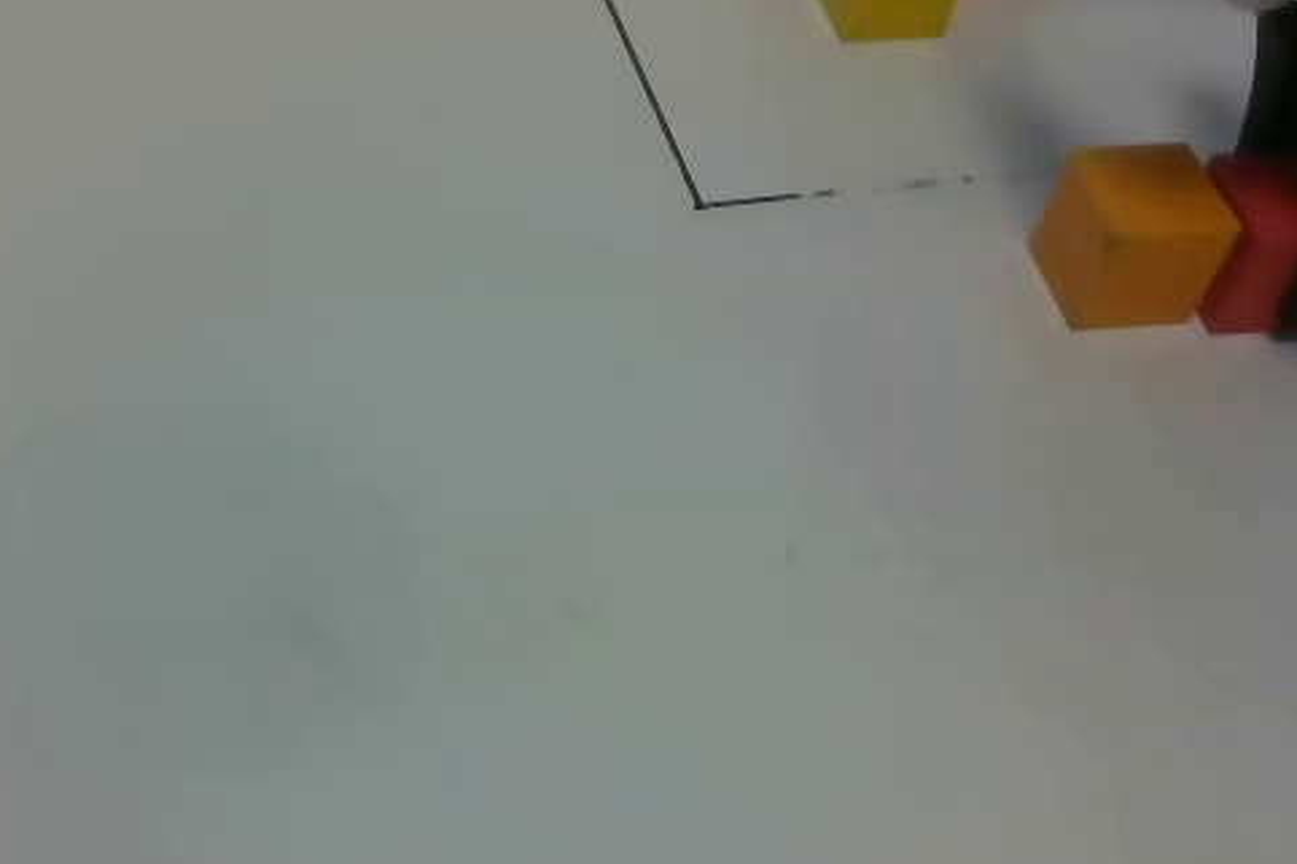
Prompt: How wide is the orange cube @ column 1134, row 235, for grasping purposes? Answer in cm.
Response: about 6.2 centimeters

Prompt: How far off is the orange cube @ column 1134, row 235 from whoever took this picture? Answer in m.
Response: about 0.494 meters

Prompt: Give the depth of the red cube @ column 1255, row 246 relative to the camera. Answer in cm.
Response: about 49.8 centimeters

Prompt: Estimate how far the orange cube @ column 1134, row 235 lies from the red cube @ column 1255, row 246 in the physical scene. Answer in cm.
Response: about 3.8 centimeters

